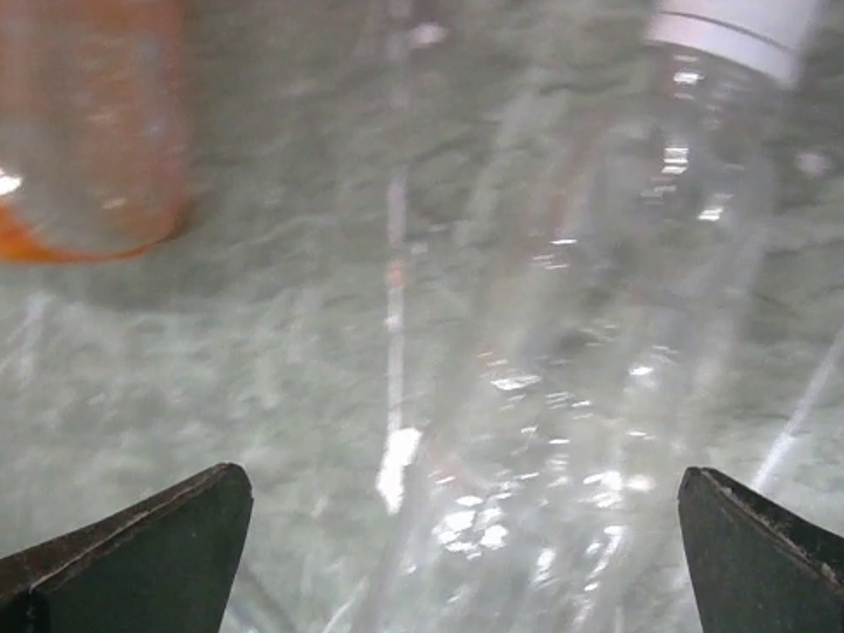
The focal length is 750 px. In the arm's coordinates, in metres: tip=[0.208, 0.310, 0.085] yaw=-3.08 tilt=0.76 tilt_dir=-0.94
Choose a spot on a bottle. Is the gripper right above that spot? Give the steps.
Bottle: pixel (537, 513)
Spot straight below the gripper: (596, 395)
Gap right in the image: about -0.017 m
Gap up in the image: about -0.040 m
Image right, in the arm's axes = (cos(yaw), sin(yaw)) = (cos(-3.08), sin(-3.08)) = (-0.998, -0.062)
Image up, in the arm's axes = (-sin(yaw), cos(yaw)) = (0.062, -0.998)
Move = gap right * image right + gap up * image up = -0.017 * (-0.998, -0.062) + (-0.040) * (0.062, -0.998) = (0.014, 0.041) m
Goal = tip + move = (0.208, 0.310) + (0.014, 0.041) = (0.222, 0.351) m
Distance to move = sqrt(0.014^2 + 0.041^2) = 0.043 m
Lined up (within 0.02 m)? 0.043 >= 0.02, so no
